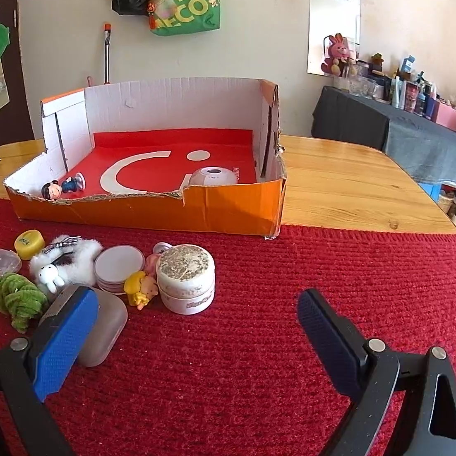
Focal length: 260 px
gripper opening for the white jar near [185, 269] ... 3.3cm.
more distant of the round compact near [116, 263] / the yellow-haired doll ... The round compact.
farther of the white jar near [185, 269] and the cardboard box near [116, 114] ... The cardboard box.
